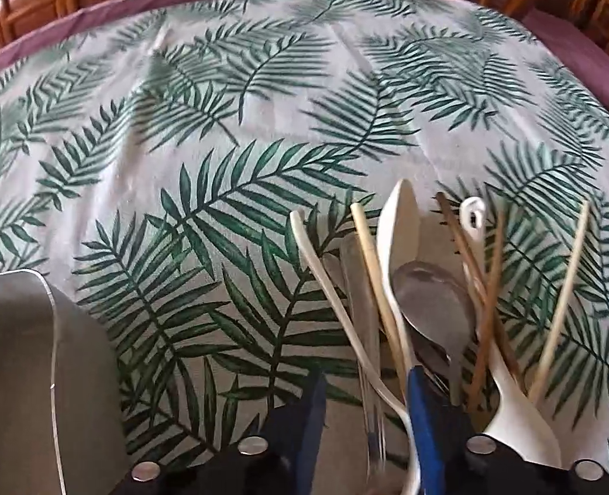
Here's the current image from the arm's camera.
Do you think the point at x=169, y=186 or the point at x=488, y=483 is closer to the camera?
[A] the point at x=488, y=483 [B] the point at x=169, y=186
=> A
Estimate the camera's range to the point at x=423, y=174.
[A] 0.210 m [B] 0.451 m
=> A
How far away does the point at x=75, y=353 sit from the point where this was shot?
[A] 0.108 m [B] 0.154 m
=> A
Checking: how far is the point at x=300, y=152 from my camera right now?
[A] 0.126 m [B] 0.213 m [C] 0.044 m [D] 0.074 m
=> B
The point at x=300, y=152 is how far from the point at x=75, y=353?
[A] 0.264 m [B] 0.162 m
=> B
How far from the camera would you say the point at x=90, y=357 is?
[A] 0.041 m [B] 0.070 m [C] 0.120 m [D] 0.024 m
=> C
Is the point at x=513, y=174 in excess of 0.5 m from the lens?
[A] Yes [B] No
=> B
